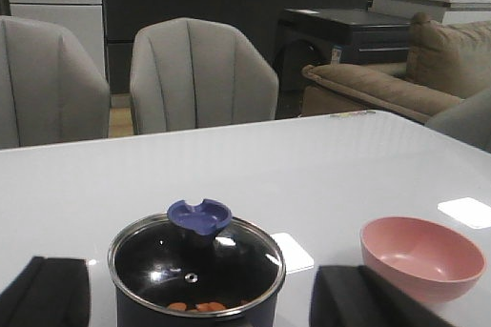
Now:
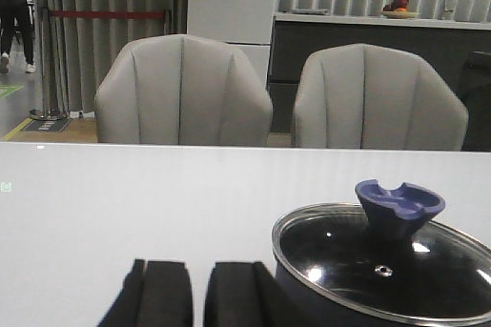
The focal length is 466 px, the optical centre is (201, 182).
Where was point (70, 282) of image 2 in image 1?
out of view
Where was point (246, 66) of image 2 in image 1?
[77, 47]
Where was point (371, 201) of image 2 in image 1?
[178, 224]
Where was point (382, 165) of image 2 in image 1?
[209, 141]
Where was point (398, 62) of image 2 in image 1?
[217, 34]
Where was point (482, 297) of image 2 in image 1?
[261, 282]
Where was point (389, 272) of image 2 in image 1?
[195, 277]
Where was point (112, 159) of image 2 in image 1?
out of view
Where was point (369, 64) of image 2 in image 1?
[193, 37]
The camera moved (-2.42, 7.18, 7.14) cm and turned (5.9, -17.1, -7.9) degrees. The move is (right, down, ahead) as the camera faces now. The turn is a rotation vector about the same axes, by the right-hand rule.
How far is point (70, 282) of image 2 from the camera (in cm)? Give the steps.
In image 1: out of view, so can't triangulate
Depth by eye ~ 45.4 cm
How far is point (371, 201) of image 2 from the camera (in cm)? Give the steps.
In image 1: (178, 224)
Lens distortion: small
Corrected for the turn = (178, 224) rotated by (-5.9, 17.1, 7.9) degrees = (311, 281)
Parallax in y = 281 - 201 = 80 px
Pixels from centre = 281 - 182 = 99 px
Depth = (focal length * move down - pixels from centre * move ahead) / parallax = (466 * 7.18 - 99 * 7.14) / 80 = (3345.88 - 706.86) / 80 = 2639.02 / 80 = 33.0 cm
